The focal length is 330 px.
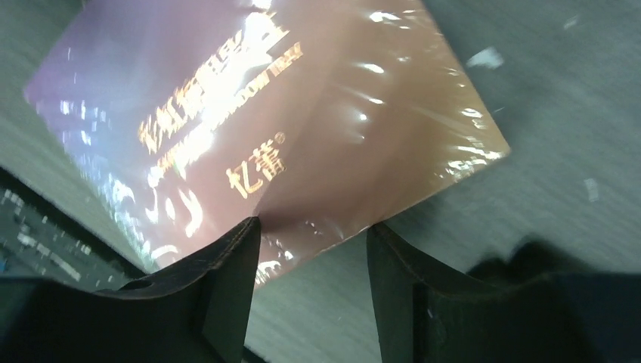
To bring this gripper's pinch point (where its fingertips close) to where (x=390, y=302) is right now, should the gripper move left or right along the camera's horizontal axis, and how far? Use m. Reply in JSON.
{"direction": "right", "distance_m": 0.025}

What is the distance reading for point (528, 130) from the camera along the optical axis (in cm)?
12.2

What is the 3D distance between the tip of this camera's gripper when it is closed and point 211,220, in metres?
0.047

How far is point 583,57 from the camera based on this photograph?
0.111 meters

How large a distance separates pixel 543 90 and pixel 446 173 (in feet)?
0.147

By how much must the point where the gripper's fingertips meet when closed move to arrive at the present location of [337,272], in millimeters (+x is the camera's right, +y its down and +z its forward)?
(13, 25, 13)

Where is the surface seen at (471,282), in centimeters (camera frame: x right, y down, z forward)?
(3.6, 2.2, 7.5)

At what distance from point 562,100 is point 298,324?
6.23 inches

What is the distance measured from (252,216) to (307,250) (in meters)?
0.029

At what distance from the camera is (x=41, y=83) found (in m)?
0.158

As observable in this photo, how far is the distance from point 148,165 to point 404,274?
0.129 meters

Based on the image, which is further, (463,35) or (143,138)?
(143,138)

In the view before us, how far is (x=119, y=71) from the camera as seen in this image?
143 mm

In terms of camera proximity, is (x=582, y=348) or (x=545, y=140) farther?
(x=545, y=140)

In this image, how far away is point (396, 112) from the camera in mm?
119

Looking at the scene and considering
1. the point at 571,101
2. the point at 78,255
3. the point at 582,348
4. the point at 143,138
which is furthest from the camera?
the point at 78,255

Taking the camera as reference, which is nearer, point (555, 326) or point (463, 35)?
point (555, 326)

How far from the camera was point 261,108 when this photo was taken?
130mm

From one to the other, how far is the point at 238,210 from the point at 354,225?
53mm

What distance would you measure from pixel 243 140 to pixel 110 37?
0.241ft

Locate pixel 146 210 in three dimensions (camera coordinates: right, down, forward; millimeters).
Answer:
(-87, 13, 166)

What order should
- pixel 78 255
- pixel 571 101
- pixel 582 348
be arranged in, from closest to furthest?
pixel 582 348
pixel 571 101
pixel 78 255

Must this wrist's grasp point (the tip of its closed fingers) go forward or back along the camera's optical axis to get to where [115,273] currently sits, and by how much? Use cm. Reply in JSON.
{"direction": "forward", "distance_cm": 5.3}

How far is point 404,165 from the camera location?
0.126 metres

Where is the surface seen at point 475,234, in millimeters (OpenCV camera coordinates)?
(68, 21, 139)

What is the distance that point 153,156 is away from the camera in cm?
15.2

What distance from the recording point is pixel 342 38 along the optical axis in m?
0.114
